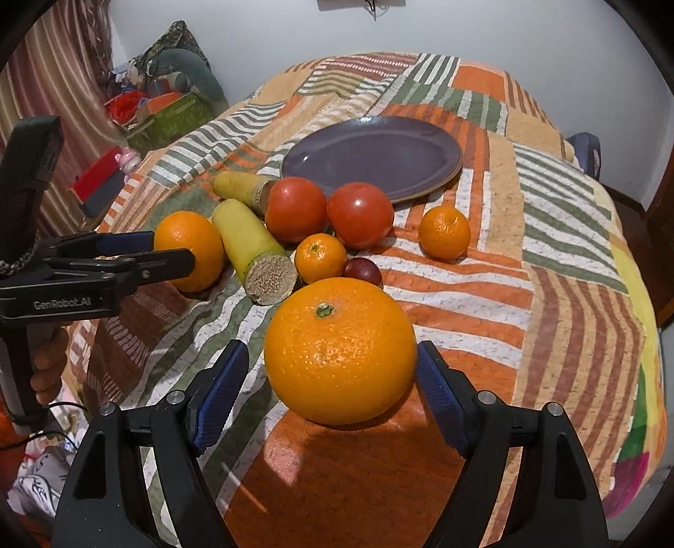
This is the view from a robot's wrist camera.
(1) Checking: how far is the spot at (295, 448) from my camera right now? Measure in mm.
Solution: 100 mm
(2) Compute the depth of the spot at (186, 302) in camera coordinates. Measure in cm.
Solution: 17.7 cm
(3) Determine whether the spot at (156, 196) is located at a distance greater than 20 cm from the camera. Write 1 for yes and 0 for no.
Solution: 1
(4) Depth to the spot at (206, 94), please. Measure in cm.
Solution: 116.4 cm
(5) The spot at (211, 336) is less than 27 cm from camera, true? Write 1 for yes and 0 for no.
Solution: 1
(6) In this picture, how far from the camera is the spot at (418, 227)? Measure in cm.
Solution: 19.0 cm
